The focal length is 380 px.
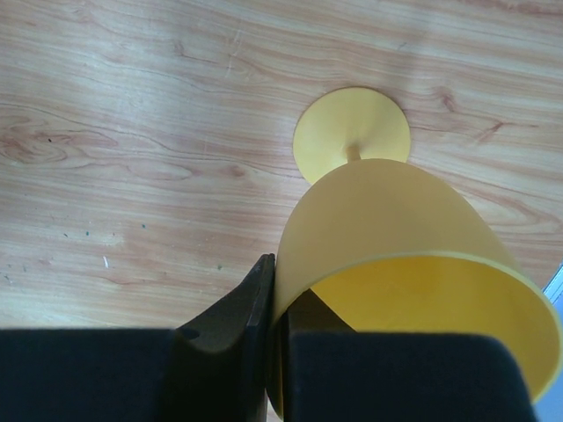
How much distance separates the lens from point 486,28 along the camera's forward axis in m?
0.202

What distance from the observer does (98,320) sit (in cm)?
34.8

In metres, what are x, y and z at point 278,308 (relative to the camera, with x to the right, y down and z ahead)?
(-0.001, 0.023, 0.090)

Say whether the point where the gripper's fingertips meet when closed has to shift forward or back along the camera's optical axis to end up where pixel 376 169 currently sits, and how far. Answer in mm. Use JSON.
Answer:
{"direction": "back", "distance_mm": 23}

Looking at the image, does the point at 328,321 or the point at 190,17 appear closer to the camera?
the point at 328,321

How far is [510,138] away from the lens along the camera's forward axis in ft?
0.776

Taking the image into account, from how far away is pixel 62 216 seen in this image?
285mm

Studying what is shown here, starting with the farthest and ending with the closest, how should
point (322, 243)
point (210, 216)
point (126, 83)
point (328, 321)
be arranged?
point (210, 216)
point (126, 83)
point (322, 243)
point (328, 321)

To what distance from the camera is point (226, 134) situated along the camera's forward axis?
24.3 cm

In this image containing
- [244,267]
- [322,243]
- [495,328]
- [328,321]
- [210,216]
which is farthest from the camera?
[244,267]

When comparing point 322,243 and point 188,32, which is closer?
point 322,243

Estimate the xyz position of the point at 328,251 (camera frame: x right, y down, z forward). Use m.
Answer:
(0.012, 0.010, 0.096)

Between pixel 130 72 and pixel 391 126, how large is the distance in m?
0.161

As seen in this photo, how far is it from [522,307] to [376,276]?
2.27 inches

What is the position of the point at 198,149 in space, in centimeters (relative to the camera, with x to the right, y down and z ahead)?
(-5.4, -4.0, 25.0)

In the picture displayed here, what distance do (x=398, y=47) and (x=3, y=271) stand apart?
34.5 cm

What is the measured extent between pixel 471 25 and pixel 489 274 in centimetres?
14.8

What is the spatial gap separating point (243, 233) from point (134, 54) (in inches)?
5.46

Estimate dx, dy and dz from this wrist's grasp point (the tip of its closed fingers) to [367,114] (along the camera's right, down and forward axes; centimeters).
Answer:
(5.4, -7.8, 8.2)

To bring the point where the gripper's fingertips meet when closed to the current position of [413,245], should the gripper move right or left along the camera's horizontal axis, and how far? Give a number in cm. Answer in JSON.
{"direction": "right", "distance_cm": 3.2}

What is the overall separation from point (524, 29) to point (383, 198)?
17.0 centimetres

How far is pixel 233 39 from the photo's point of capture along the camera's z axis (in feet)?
0.693

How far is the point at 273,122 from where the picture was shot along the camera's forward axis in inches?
9.35

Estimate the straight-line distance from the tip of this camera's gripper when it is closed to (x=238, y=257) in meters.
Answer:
0.155

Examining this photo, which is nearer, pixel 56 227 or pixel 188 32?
pixel 188 32

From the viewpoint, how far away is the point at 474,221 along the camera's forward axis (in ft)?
0.338

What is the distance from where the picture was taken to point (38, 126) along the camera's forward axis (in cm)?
24.5
